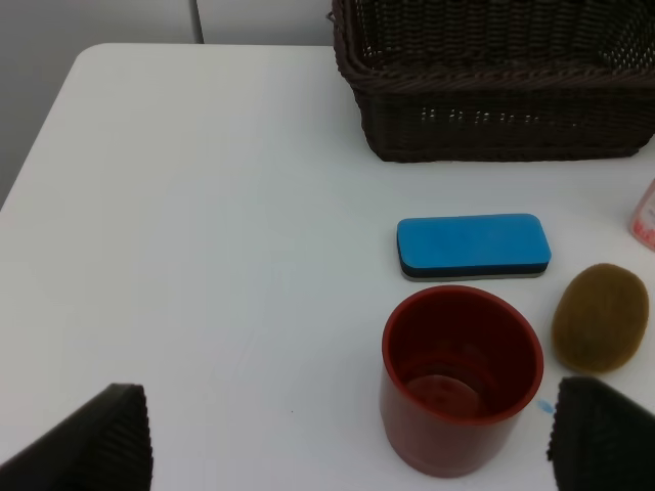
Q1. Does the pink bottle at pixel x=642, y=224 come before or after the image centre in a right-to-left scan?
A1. before

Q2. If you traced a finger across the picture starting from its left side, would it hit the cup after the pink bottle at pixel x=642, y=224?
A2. no

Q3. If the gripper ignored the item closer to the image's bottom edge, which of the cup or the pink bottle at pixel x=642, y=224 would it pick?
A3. the pink bottle

